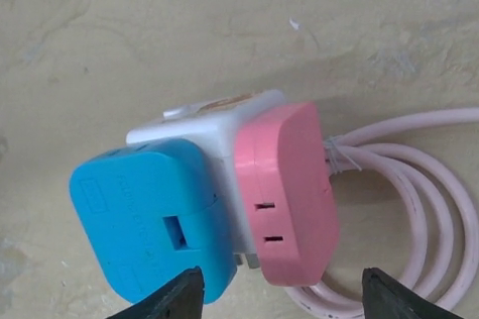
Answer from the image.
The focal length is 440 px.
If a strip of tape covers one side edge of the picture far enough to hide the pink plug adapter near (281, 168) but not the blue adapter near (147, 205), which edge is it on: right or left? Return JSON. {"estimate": "right"}
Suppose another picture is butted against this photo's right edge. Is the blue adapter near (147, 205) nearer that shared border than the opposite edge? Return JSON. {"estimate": "no"}
